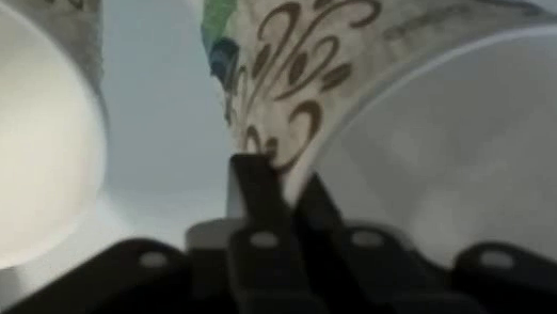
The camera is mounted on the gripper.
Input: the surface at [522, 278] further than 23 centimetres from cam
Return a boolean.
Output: false
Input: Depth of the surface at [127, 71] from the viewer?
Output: 29 centimetres
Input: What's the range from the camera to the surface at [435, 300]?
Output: 11 centimetres
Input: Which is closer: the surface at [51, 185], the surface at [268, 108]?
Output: the surface at [268, 108]
